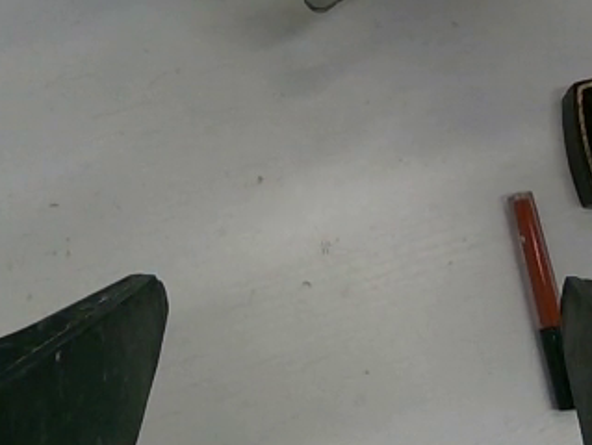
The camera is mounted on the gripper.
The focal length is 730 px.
direct distance pixel <405, 377>–pixel <86, 266> (inches) ... 6
pixel <43, 15> camera range (inches) ... 15
distance camera to pixel <296, 264> (inches) ... 14
pixel <405, 377> camera depth (inches) ... 13
